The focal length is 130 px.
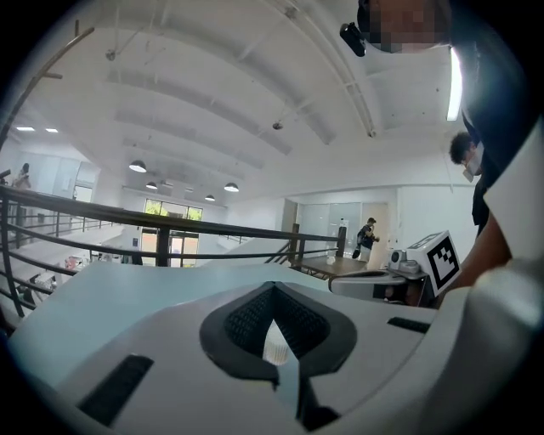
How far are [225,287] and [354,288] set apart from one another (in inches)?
21.63

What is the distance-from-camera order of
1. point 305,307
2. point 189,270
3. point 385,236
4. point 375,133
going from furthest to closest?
point 385,236 > point 375,133 > point 189,270 > point 305,307

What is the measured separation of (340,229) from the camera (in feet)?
8.815

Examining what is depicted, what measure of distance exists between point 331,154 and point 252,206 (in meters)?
3.694

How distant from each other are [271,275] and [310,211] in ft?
16.198

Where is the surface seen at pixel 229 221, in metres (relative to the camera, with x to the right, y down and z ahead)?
(-2.227, 0.147, 6.519)

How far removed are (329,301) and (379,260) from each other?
4.433 metres

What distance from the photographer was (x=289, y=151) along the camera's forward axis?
406.0 centimetres

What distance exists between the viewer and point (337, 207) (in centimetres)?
459.3

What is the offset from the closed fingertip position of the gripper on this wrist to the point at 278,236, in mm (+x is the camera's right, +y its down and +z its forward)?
(49, 124, 1133)

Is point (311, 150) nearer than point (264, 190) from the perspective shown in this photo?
Yes

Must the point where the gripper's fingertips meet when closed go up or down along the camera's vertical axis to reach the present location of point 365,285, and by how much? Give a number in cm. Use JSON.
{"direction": "down", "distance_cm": 3.6}

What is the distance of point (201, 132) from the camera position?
3.344 m

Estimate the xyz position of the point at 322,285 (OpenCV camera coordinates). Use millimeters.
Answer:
(287, 388, 662)

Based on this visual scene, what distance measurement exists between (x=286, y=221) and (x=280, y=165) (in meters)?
2.093

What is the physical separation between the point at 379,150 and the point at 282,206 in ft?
11.195

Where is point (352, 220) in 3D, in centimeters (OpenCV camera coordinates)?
(282.5, 6.9, 413.1)

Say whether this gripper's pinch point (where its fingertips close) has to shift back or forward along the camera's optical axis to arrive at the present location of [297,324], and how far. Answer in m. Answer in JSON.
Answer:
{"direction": "back", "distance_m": 0.040}

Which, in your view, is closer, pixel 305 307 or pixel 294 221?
pixel 305 307

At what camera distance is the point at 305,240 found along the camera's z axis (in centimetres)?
159.2

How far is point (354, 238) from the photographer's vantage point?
157.25 inches

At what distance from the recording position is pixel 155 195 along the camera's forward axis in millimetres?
4507

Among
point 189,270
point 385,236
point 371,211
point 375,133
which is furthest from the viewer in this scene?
point 371,211

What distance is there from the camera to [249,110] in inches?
102.82

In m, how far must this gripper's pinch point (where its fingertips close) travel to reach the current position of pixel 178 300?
0.476

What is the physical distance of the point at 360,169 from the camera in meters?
2.475

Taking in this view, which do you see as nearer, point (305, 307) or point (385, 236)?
point (305, 307)
